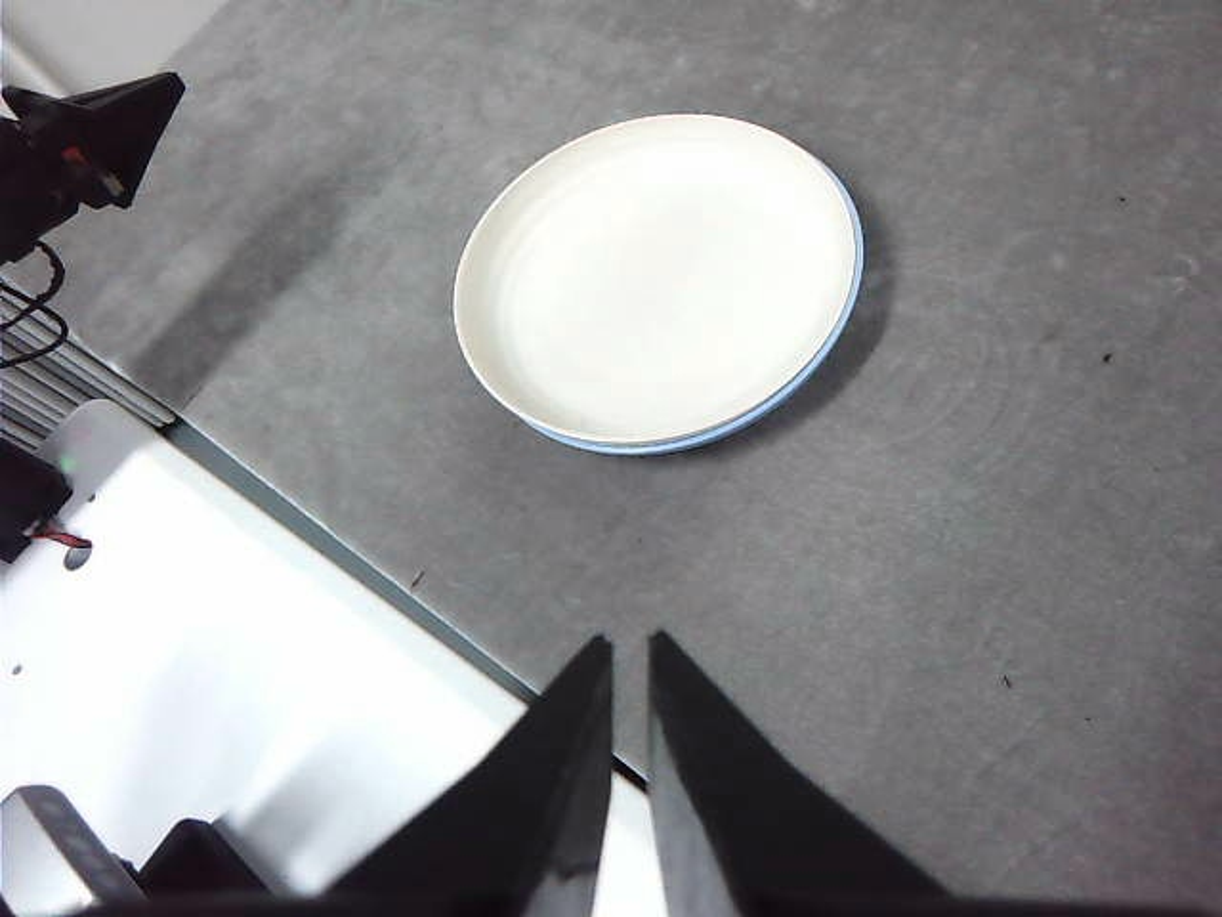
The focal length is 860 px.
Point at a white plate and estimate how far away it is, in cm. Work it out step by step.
Pixel: (659, 277)
Opposite edges: (476, 374), (842, 191)
Span in the image = √((842 - 476)² + (374 - 191)²) = 409 px
True span ≈ 19.9 cm
Distance from the camera = focal length · true span / span in the image = 860 · 19.9 / 409 = 41.8 cm
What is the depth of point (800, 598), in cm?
36.1
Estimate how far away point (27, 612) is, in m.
0.489
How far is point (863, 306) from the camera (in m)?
0.416
